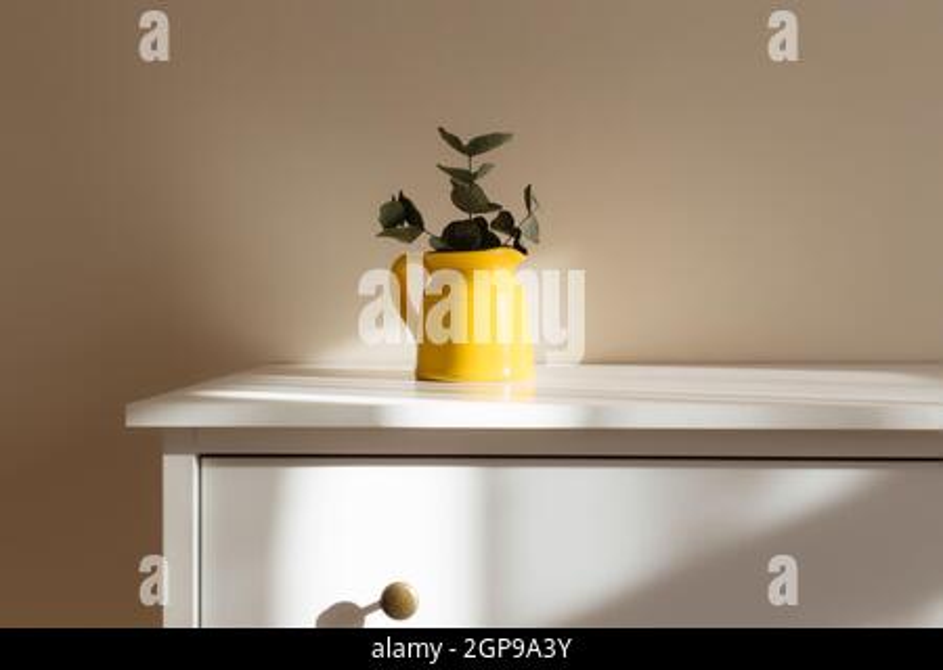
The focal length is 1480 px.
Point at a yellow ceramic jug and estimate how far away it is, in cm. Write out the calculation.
Position in the image: (470, 317)
Endpoints: (439, 252), (499, 380)
Span in pixels = √((499 − 439)² + (380 − 252)²) = 141 px
Physical span ≈ 12.8 cm
Distance from the camera = focal length × physical span / span in pixels = 1480 × 12.8 / 141 = 134.4 cm
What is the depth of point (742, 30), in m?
1.56
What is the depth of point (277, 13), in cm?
158.5
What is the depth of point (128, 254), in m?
1.60
